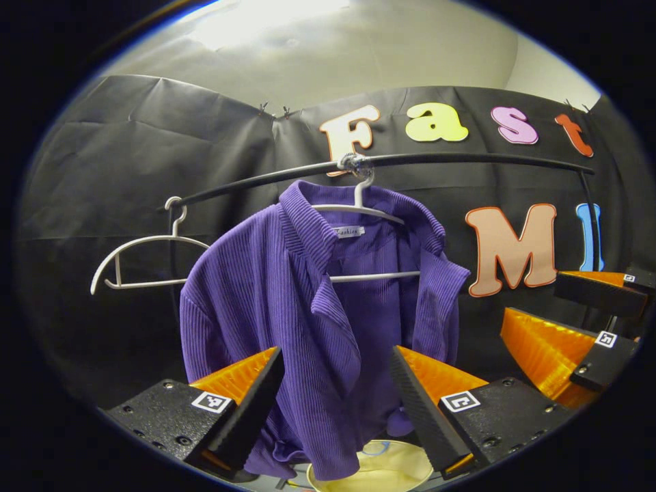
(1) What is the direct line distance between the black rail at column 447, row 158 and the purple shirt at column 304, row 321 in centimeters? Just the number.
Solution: 29.5
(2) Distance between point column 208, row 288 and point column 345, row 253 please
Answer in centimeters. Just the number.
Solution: 17.6
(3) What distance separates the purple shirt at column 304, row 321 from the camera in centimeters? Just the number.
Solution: 20.8
